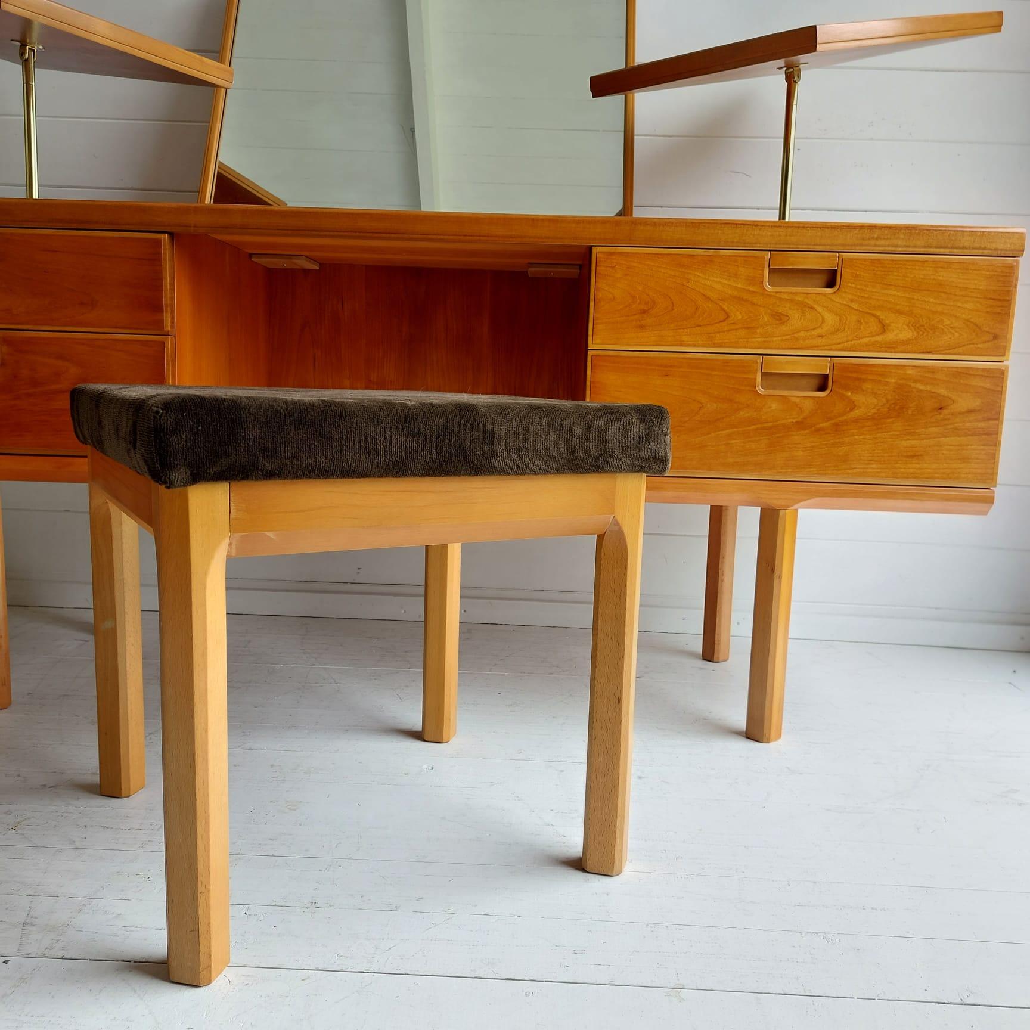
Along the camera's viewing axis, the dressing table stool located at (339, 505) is 3.3 feet out.
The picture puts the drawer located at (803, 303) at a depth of 4.6 feet.
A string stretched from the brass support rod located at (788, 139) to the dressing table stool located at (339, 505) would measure 2.6 feet.
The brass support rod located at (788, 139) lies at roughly 5.0 feet from the camera.
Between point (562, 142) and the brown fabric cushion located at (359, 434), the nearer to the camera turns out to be the brown fabric cushion located at (359, 434).
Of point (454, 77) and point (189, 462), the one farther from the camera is point (454, 77).
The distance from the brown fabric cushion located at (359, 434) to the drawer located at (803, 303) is 2.0 feet.
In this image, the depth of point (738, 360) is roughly 4.6 feet.
